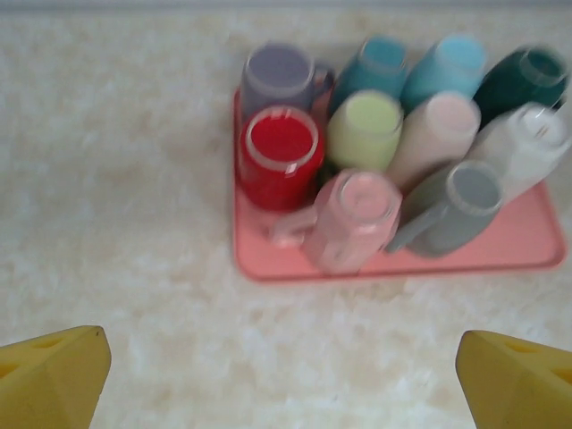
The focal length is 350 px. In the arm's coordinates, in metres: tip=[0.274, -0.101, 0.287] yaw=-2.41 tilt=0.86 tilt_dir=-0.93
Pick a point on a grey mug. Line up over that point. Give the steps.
Grey mug: pixel (281, 75)
Going straight down, the gripper lands at: (254, 360)
Offset right in the picture ≈ 0.016 m
Offset up in the picture ≈ 0.275 m
Picture right, in the arm's axes = (cos(yaw), sin(yaw)) = (cos(-2.41), sin(-2.41)) = (-0.744, -0.668)
Picture up, in the arm's axes = (-sin(yaw), cos(yaw)) = (0.668, -0.744)
Move = offset right × picture right + offset up × picture up = 0.016 × (-0.744, -0.668) + 0.275 × (0.668, -0.744) = (0.172, -0.215) m
Target = tip + move = (0.274, -0.101) + (0.172, -0.215) = (0.446, -0.316) m
Length of the move = √(0.172² + (-0.215)²) = 0.275 m
Lined up already (within 0.02 m)? 0.275 ≥ 0.02, so no
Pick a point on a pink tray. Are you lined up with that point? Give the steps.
Pink tray: pixel (525, 240)
Going straight down, the gripper lands at: (254, 360)
Offset right in the picture ≈ 0.312 m
Offset up in the picture ≈ 0.131 m
Picture right, in the arm's axes = (cos(yaw), sin(yaw)) = (cos(-2.41), sin(-2.41)) = (-0.744, -0.668)
Picture up, in the arm's axes = (-sin(yaw), cos(yaw)) = (0.668, -0.744)
Move = offset right × picture right + offset up × picture up = 0.312 × (-0.744, -0.668) + 0.131 × (0.668, -0.744) = (-0.145, -0.306) m
Target = tip + move = (0.274, -0.101) + (-0.145, -0.306) = (0.129, -0.407) m
Length of the move = √((-0.145)² + (-0.306)²) = 0.339 m
Lined up (within 0.02 m)? 0.339 ≥ 0.02, so no
